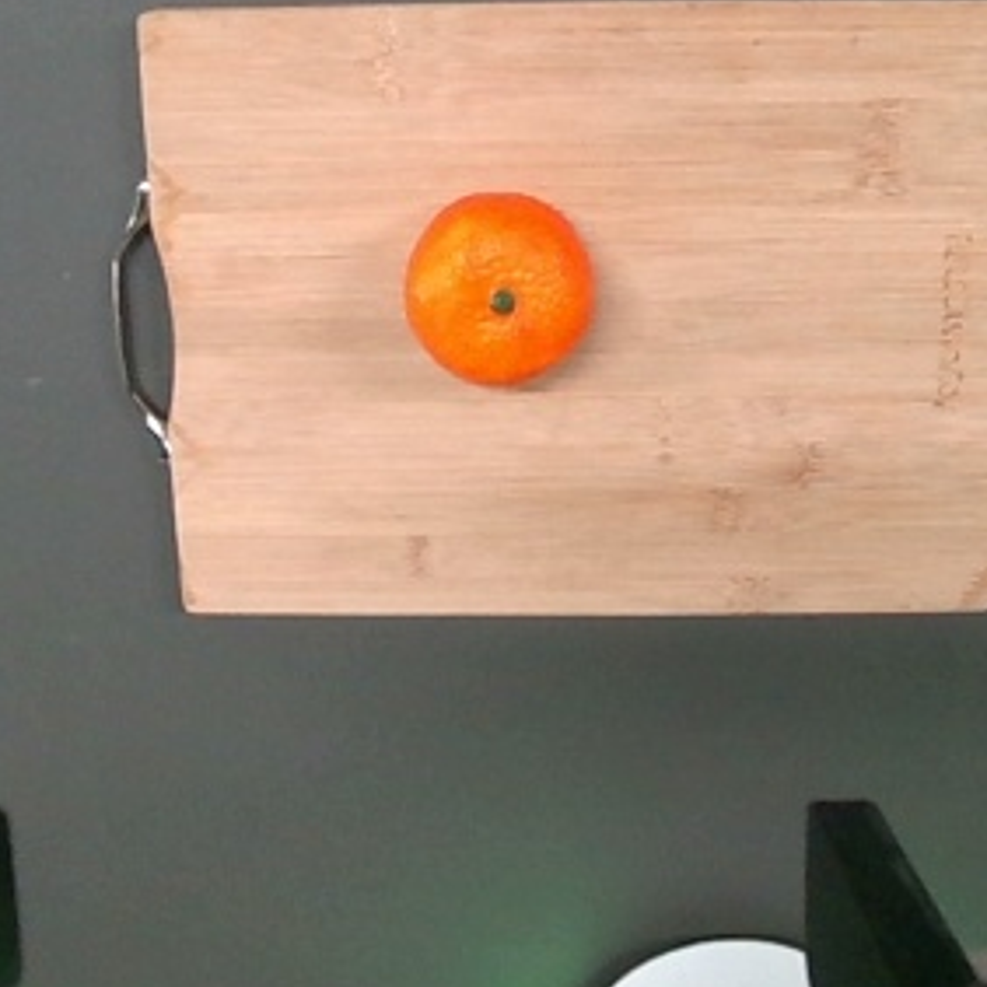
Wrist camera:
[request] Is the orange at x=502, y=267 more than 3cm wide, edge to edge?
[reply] Yes.
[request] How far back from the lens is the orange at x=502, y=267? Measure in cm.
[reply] Approximately 46.4cm.
